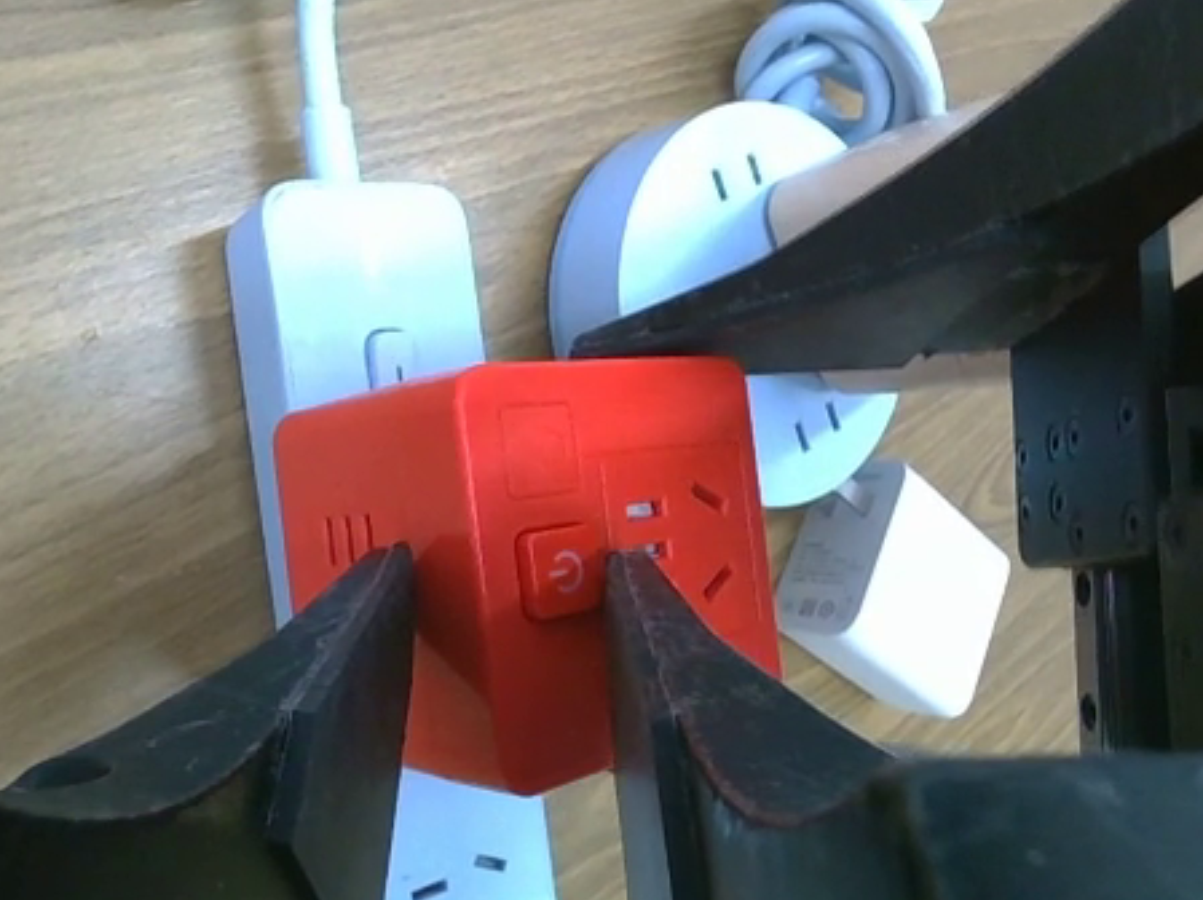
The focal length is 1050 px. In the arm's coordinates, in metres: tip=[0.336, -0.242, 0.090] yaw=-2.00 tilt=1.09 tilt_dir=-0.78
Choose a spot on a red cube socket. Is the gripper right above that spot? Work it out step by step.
Red cube socket: pixel (515, 470)
Going straight down, the gripper lands at: (507, 571)
Offset right in the image ~ -0.004 m
Offset up in the image ~ 0.014 m
Image right, in the arm's axes = (cos(yaw), sin(yaw)) = (cos(-2.00), sin(-2.00)) = (-0.416, -0.909)
Image up, in the arm's axes = (-sin(yaw), cos(yaw)) = (0.909, -0.416)
Move = offset right * image right + offset up * image up = -0.004 * (-0.416, -0.909) + 0.014 * (0.909, -0.416) = (0.014, -0.002) m
Target = tip + move = (0.336, -0.242) + (0.014, -0.002) = (0.350, -0.244) m
Distance to move = sqrt(0.014**2 + (-0.002)**2) = 0.014 m
Lined up (within 0.02 m)? 0.014 < 0.02, so yes
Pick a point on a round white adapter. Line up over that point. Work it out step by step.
Round white adapter: pixel (668, 215)
Going straight down, the gripper lands at: (507, 571)
Offset right in the image ~ 0.073 m
Offset up in the image ~ 0.078 m
Image right, in the arm's axes = (cos(yaw), sin(yaw)) = (cos(-2.00), sin(-2.00)) = (-0.416, -0.909)
Image up, in the arm's axes = (-sin(yaw), cos(yaw)) = (0.909, -0.416)
Move = offset right * image right + offset up * image up = 0.073 * (-0.416, -0.909) + 0.078 * (0.909, -0.416) = (0.041, -0.099) m
Target = tip + move = (0.336, -0.242) + (0.041, -0.099) = (0.377, -0.341) m
Distance to move = sqrt(0.041**2 + (-0.099)**2) = 0.107 m
Lined up before the move (within 0.02 m)? 0.107 >= 0.02, so no
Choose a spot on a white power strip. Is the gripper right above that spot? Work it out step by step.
White power strip: pixel (355, 279)
Going straight down, the gripper lands at: (507, 571)
Offset right in the image ~ -0.002 m
Offset up in the image ~ 0.054 m
Image right, in the arm's axes = (cos(yaw), sin(yaw)) = (cos(-2.00), sin(-2.00)) = (-0.416, -0.909)
Image up, in the arm's axes = (-sin(yaw), cos(yaw)) = (0.909, -0.416)
Move = offset right * image right + offset up * image up = -0.002 * (-0.416, -0.909) + 0.054 * (0.909, -0.416) = (0.050, -0.021) m
Target = tip + move = (0.336, -0.242) + (0.050, -0.021) = (0.386, -0.263) m
Distance to move = sqrt(0.050**2 + (-0.021)**2) = 0.054 m
Lined up (within 0.02 m)? 0.054 >= 0.02, so no
